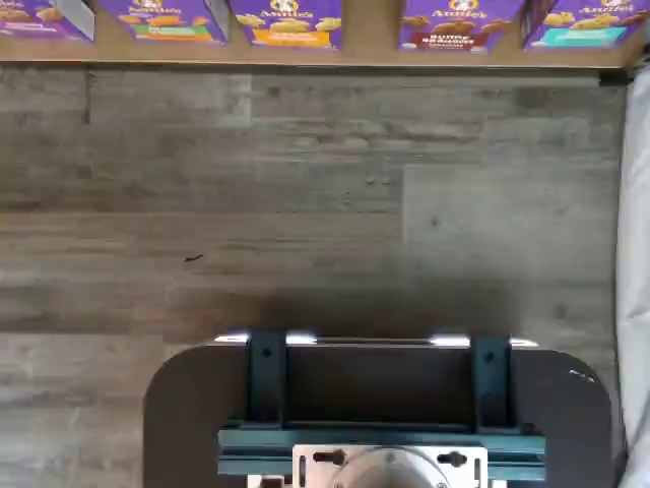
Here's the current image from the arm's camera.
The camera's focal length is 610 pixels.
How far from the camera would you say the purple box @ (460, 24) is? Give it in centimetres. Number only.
80.9
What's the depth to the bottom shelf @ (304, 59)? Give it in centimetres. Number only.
93.0
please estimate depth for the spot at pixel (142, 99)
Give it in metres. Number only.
1.004
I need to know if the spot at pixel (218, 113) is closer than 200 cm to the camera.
yep
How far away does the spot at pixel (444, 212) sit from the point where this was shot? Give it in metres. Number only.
0.991
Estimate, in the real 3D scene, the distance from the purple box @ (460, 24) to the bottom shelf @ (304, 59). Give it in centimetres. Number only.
24.3
